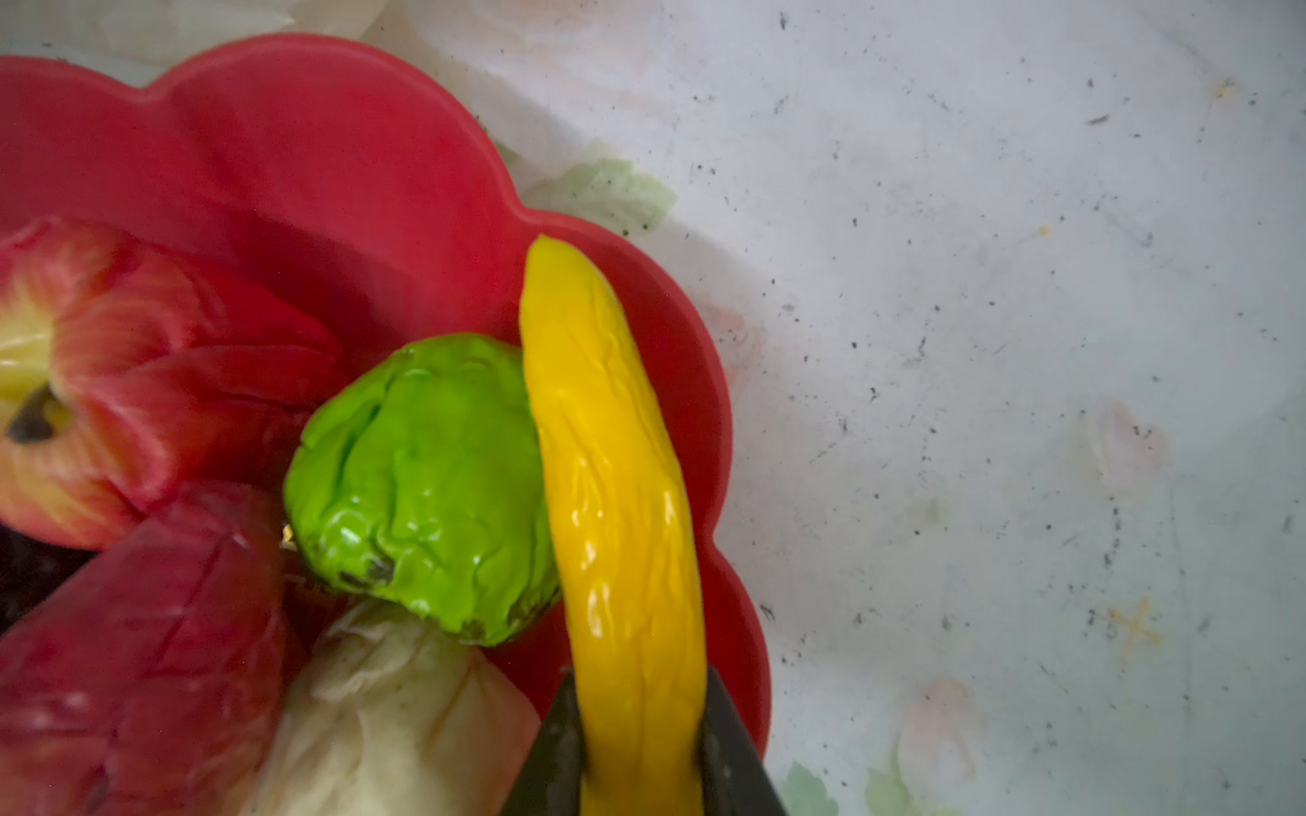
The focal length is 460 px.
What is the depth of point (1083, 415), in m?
0.180
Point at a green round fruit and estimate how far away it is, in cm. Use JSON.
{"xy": [424, 487], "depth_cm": 8.8}
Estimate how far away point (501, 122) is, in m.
0.161
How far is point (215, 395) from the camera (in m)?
0.095
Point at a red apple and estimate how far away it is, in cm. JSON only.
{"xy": [106, 395], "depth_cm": 8.4}
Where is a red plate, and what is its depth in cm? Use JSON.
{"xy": [318, 177], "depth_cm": 12.3}
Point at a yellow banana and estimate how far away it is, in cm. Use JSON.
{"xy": [614, 480], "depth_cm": 7.4}
